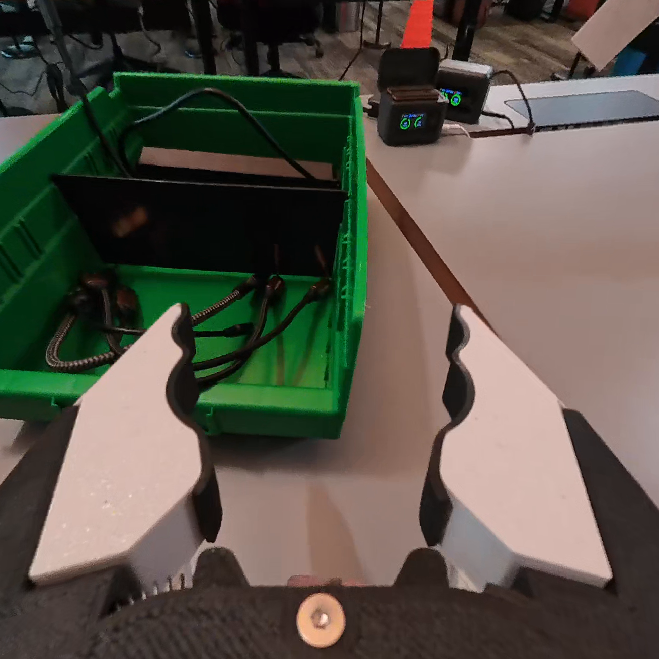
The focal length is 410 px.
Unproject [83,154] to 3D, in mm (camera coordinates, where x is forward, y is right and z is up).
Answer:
(298, -183, 128)

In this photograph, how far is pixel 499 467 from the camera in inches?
2.91

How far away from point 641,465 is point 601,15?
126.13 inches

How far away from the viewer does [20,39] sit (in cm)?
314.3

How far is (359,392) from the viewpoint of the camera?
10.34 inches

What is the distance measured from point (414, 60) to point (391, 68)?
3.1 cm

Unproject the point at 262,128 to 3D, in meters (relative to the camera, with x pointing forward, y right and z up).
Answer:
(0.337, -0.057, 0.165)

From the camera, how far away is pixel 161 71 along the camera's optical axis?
8.236 ft

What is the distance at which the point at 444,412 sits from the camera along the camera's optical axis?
0.255 m

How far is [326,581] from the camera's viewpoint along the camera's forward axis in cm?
18.8

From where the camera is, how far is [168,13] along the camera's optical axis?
1.367 metres

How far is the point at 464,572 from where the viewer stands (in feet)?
0.231

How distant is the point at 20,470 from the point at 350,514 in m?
0.170

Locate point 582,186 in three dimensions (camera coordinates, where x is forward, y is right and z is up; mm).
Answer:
(466, 283, 159)

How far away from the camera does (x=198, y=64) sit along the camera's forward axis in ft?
9.614
